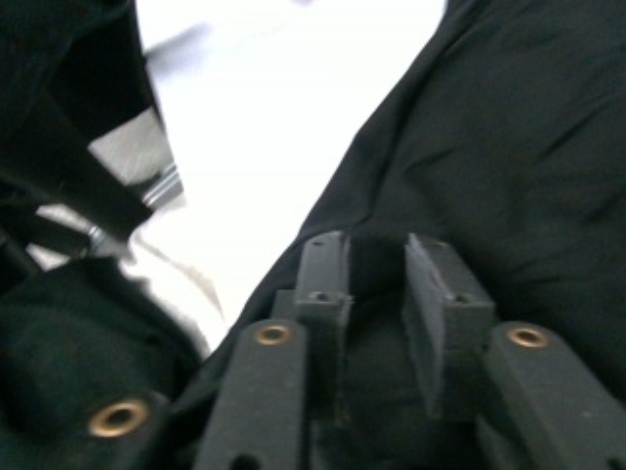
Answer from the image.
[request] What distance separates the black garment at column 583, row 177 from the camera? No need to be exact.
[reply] 12 centimeters
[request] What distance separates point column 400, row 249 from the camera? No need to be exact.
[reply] 13 centimeters
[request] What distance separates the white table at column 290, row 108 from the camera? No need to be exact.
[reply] 21 centimeters
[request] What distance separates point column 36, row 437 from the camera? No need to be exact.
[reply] 23 centimeters
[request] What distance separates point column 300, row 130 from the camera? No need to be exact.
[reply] 20 centimeters
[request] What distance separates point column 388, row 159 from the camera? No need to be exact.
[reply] 16 centimeters
